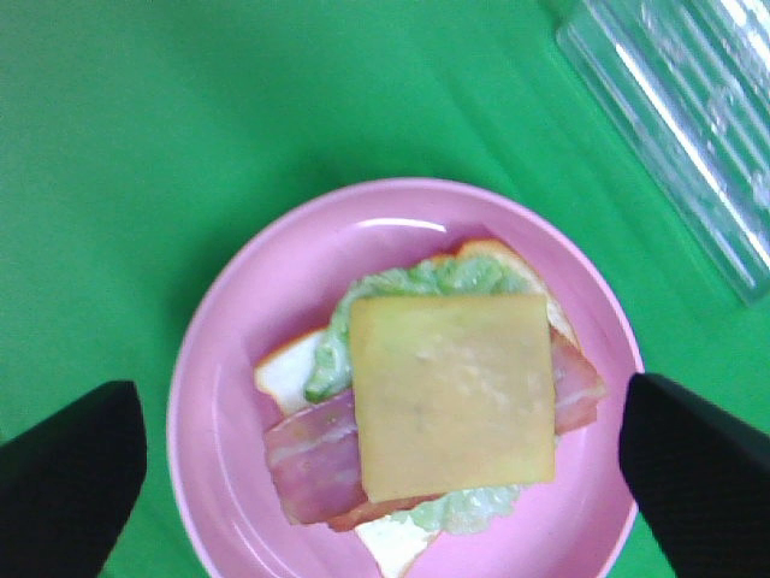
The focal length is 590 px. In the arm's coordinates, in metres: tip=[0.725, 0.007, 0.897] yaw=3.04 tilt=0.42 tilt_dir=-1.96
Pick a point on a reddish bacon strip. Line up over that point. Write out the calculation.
Reddish bacon strip: at (314, 464)
Going straight down, the gripper lands at: (336, 347)
Offset right in the picture ≈ -0.008 m
Offset up in the picture ≈ -0.046 m
Picture right, in the arm's axes = (cos(yaw), sin(yaw)) = (cos(3.04), sin(3.04)) = (-0.995, 0.101)
Picture up, in the arm's axes = (-sin(yaw), cos(yaw)) = (-0.101, -0.995)
Move = offset right × picture right + offset up × picture up = -0.008 × (-0.995, 0.101) + (-0.046) × (-0.101, -0.995) = (0.013, 0.045) m
New position = tip + move = (0.725, 0.007) + (0.013, 0.045) = (0.738, 0.052) m
Length of the move = √(0.013² + 0.045²) = 0.047 m
Already lined up (within 0.02 m)? 0.047 ≥ 0.02, so no
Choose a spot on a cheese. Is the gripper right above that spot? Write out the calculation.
Cheese: at (452, 379)
Going straight down, the gripper lands at: (336, 347)
Offset right in the picture ≈ 0.046 m
Offset up in the picture ≈ -0.011 m
Picture right, in the arm's axes = (cos(yaw), sin(yaw)) = (cos(3.04), sin(3.04)) = (-0.995, 0.101)
Picture up, in the arm's axes = (-sin(yaw), cos(yaw)) = (-0.101, -0.995)
Move = offset right × picture right + offset up × picture up = 0.046 × (-0.995, 0.101) + (-0.011) × (-0.101, -0.995) = (-0.045, 0.016) m
New position = tip + move = (0.725, 0.007) + (-0.045, 0.016) = (0.680, 0.023) m
Length of the move = √((-0.045)² + 0.016²) = 0.048 m
Lined up (within 0.02 m)? 0.048 ≥ 0.02, so no
